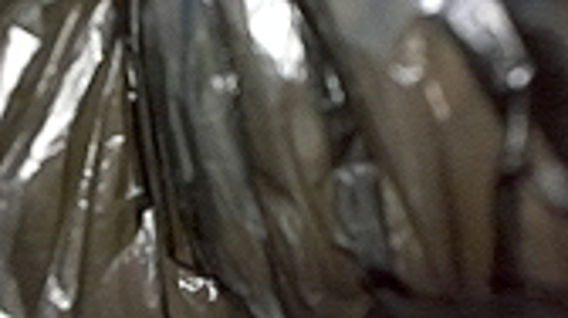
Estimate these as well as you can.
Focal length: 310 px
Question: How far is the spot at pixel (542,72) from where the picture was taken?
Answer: about 9.9 cm

